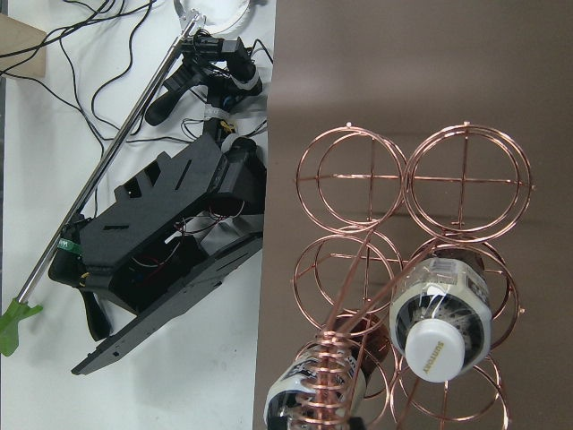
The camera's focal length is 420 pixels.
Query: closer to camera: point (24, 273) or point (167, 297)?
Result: point (167, 297)
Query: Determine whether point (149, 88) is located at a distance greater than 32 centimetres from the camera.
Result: Yes.
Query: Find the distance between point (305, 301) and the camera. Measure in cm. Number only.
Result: 53.8
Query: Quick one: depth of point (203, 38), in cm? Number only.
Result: 56.6
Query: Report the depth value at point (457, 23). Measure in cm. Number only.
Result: 46.2
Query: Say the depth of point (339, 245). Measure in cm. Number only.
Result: 52.0
